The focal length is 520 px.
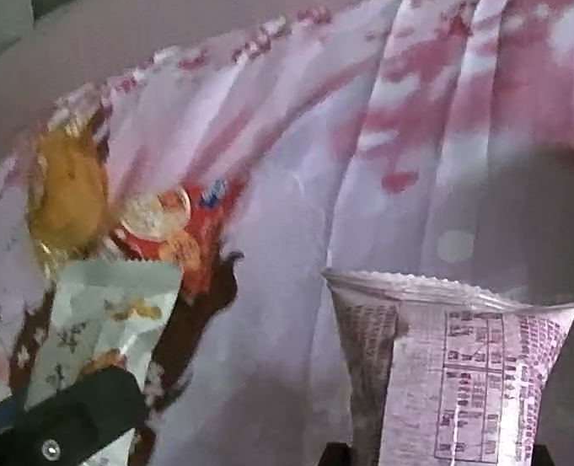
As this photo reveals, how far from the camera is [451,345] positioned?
10.4 cm

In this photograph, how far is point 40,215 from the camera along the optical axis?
299mm

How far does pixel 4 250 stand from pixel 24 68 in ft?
1.883

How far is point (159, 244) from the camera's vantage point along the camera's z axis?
8.84 inches

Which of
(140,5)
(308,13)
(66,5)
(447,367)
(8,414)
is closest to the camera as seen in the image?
(447,367)

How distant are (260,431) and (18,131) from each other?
1.963 feet

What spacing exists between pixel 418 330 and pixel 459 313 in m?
0.011

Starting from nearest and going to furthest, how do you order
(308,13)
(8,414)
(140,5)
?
(8,414), (308,13), (140,5)

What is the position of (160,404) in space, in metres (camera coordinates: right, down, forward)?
(-0.061, 0.074, 0.224)

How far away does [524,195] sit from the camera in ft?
0.622

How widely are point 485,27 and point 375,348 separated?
9.04 inches

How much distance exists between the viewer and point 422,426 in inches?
3.76

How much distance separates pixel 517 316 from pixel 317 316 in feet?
0.348

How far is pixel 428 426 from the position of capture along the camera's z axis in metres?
0.095

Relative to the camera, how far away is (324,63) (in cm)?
30.9

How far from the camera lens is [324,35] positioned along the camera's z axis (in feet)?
1.083

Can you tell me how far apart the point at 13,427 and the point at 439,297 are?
10.7cm

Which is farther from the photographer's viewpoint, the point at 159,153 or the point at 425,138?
the point at 159,153

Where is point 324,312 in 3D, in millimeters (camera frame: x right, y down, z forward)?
(15, 32, 205)

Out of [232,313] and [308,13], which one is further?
[308,13]

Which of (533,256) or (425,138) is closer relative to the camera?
(533,256)

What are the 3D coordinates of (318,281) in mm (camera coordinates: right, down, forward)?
(13, 20, 215)

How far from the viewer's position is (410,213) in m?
0.212
